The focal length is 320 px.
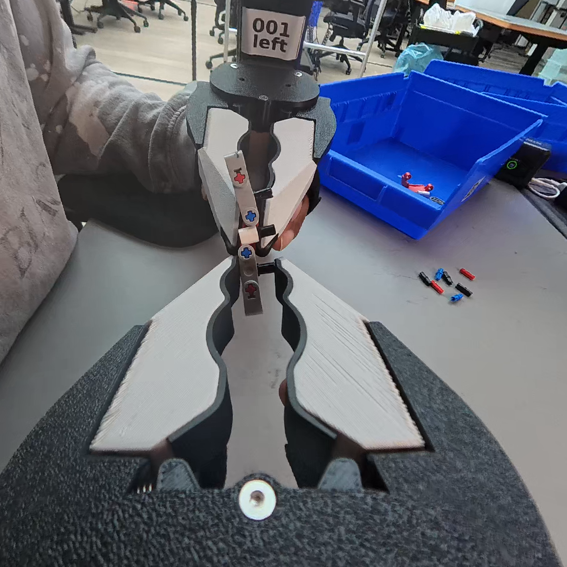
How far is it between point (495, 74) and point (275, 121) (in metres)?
0.722

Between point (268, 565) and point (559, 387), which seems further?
point (559, 387)

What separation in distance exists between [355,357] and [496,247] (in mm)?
409

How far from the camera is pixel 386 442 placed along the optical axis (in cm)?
6.5

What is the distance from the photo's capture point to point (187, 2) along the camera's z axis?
15.378ft

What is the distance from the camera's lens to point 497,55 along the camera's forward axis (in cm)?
503.1

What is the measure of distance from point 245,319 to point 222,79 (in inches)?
6.65

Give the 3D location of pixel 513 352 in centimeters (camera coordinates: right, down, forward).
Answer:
(19.6, 6.1, 29.2)

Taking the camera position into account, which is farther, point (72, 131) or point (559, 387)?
point (72, 131)

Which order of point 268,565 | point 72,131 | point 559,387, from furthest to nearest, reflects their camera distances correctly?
point 72,131, point 559,387, point 268,565

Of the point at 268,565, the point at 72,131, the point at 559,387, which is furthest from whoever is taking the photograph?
the point at 72,131

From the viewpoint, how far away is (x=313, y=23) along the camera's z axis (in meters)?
3.400

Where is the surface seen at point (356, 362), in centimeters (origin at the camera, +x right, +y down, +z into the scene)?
(1.8, 2.0, 8.3)

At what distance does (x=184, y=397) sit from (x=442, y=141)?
633 mm

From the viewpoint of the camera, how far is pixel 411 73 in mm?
559

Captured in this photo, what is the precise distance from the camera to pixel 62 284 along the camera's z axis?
0.251 metres

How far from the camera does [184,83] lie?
8.930 feet

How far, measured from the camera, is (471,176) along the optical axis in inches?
12.89

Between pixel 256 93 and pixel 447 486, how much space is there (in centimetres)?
21.5

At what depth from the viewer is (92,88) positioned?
31.6 cm

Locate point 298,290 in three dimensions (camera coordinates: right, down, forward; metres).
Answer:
(0.005, 0.003, 0.112)

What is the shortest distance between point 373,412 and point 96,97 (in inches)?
15.07
